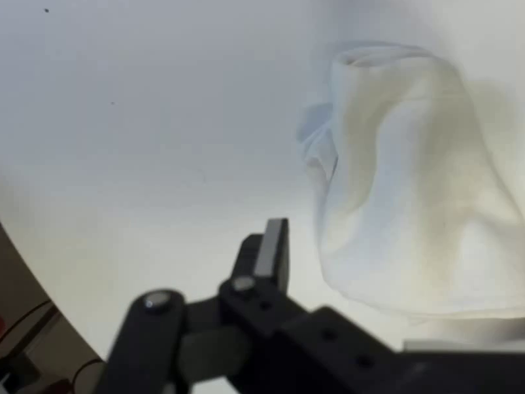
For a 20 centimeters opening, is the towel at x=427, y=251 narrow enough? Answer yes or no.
Yes
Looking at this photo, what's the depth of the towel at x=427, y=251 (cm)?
It's roughly 28.3 centimeters from the lens.
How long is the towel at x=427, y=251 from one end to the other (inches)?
It comes to about 6.7 inches.
